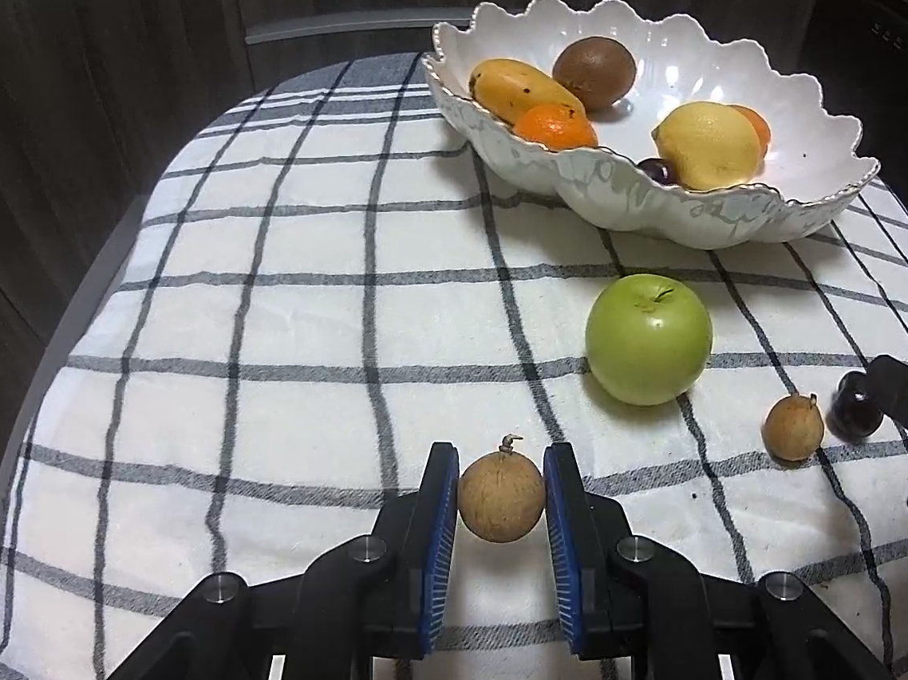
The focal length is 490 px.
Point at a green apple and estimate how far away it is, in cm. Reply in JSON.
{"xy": [649, 336], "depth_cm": 16.0}
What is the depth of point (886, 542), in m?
0.146
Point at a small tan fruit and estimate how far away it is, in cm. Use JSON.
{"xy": [499, 490], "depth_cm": 10.6}
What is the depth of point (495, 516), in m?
0.104
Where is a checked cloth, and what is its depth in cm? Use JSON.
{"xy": [335, 296], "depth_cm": 21.3}
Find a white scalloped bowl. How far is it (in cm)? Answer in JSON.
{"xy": [809, 178], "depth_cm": 26.6}
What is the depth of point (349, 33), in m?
0.688
